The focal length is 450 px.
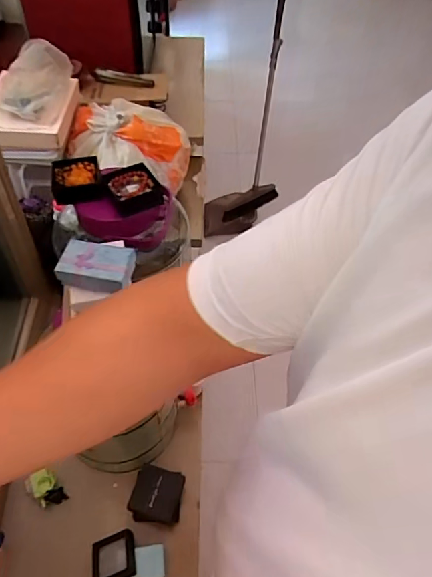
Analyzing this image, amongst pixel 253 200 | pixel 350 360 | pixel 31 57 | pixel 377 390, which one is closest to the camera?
pixel 377 390

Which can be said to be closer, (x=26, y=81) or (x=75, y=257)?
(x=75, y=257)

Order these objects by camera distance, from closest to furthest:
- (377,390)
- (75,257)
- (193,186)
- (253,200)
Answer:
1. (377,390)
2. (75,257)
3. (193,186)
4. (253,200)

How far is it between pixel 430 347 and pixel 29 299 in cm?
92.9

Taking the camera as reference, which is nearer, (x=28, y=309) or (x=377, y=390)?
(x=377, y=390)

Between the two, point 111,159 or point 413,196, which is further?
point 111,159

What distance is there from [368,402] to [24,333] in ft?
3.01

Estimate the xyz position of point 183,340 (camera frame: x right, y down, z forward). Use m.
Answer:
(-0.025, 0.040, 0.337)

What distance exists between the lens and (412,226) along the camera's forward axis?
222 millimetres

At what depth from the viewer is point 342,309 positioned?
259 millimetres

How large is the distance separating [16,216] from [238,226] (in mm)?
1332

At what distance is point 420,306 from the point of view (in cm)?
21.2

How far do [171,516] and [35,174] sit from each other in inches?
29.60

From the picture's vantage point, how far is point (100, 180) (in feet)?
2.34

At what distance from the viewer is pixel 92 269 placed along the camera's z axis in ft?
1.66

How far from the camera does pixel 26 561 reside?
71.6 centimetres

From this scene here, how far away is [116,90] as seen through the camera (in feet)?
3.93

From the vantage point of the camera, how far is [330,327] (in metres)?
0.27

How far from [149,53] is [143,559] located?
66.54 inches

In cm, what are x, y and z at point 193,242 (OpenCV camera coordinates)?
(-5.6, -11.5, 111.9)

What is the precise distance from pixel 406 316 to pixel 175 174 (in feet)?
3.15

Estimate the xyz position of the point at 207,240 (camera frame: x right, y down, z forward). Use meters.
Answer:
(-0.042, -0.223, 2.076)

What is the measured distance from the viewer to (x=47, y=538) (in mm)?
742
